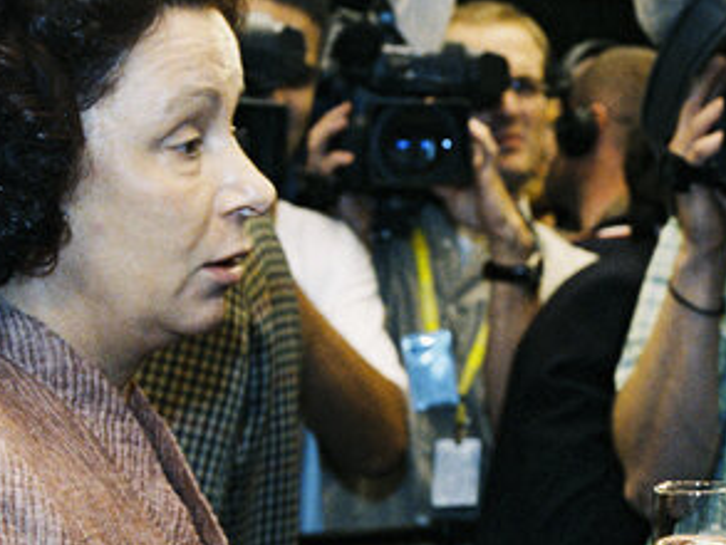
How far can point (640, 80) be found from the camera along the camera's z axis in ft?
11.5

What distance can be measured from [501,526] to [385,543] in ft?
1.05

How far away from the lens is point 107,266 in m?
1.50

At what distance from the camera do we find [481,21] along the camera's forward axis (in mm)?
3344

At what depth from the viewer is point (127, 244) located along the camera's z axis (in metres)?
1.51

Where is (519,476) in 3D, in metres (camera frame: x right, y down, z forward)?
(0.22, 0.28, 2.41)

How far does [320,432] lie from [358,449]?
2.7 inches

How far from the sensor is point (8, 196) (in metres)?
1.44

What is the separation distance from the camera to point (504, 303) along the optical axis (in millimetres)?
2776

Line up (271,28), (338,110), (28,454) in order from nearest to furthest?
(28,454) → (271,28) → (338,110)

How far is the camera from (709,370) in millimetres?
2159

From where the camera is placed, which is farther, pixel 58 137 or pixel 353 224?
pixel 353 224

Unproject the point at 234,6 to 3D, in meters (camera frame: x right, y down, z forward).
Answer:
(-0.12, -0.24, 1.64)

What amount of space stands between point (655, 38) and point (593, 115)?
1.10 m

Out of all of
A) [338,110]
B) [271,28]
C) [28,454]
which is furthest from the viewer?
[338,110]

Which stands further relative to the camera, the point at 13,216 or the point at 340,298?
the point at 340,298

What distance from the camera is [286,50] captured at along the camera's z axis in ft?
7.24

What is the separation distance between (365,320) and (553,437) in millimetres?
406

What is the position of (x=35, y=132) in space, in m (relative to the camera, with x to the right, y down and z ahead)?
(-0.26, -0.11, 1.44)

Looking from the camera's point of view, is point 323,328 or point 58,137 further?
point 323,328

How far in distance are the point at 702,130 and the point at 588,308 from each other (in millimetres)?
391

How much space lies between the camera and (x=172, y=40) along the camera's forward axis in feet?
5.04

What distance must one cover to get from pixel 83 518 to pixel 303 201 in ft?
4.87
